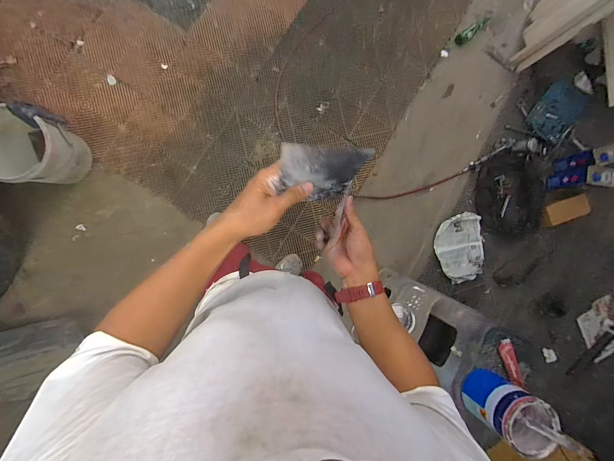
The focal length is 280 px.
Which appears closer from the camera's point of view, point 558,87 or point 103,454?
point 103,454

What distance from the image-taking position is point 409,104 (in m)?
1.632

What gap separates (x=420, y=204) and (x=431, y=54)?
89.6 centimetres

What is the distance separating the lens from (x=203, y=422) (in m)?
0.209

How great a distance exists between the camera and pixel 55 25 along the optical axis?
1377 mm

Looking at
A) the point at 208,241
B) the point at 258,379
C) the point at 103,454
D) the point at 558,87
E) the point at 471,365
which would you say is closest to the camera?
the point at 103,454

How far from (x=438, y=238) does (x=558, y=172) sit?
0.870 meters

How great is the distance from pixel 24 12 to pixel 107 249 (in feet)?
3.990

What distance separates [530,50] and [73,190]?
2521 millimetres

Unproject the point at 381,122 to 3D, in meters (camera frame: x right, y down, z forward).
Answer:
(0.425, -0.616, 1.576)

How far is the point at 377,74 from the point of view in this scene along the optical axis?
158.5cm

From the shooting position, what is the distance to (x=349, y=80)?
1568 mm

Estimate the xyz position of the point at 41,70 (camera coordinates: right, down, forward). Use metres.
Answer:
(-1.299, -0.784, 1.359)

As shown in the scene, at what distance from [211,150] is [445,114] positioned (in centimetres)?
136.2

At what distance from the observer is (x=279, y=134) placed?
4.982 feet

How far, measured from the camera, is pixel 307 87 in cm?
154.4

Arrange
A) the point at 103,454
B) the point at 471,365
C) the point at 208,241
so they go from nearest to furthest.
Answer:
the point at 103,454
the point at 208,241
the point at 471,365

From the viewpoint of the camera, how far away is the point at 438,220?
164.0 cm

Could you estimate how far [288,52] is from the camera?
151.6 cm

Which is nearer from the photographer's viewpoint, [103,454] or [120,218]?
[103,454]

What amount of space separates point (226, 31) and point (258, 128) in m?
0.530

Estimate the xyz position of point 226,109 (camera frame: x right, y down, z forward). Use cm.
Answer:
(-42.5, -63.8, 146.9)

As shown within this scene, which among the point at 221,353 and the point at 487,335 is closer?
the point at 221,353
